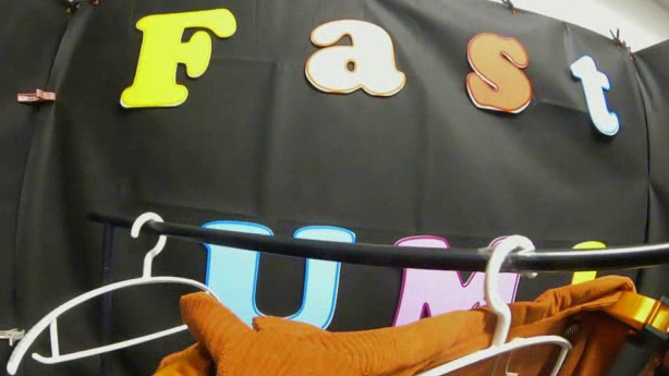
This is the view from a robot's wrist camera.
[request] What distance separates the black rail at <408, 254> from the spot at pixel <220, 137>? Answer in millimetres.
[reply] about 577mm
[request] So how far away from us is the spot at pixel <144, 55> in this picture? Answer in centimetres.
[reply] about 73.6cm
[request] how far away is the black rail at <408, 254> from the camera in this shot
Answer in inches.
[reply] about 9.6in
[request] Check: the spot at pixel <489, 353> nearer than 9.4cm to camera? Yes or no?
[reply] no
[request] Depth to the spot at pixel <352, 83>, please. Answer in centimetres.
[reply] about 75.1cm
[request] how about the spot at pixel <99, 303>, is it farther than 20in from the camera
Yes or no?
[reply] yes
